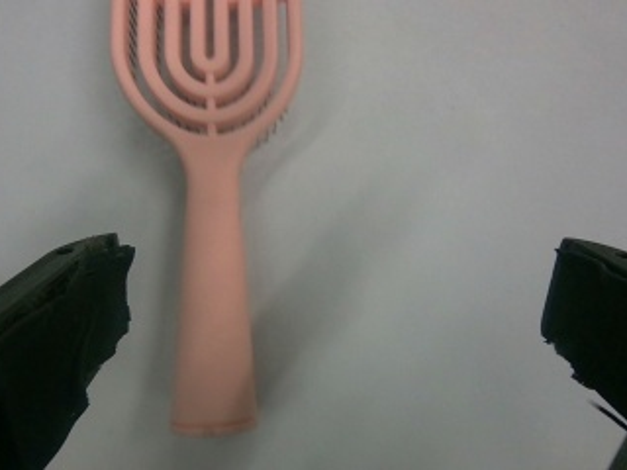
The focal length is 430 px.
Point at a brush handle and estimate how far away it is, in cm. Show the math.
Pixel: (214, 398)
Edge pixels: (214, 149), (214, 433)
Span in pixels = 433 − 149 = 284 px
Physical span ≈ 10.2 cm
Distance = focal length × physical span / span in pixels = 430 × 10.2 / 284 = 15.4 cm
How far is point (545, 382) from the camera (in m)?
0.19
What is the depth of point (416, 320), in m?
0.19
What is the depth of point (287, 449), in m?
0.17
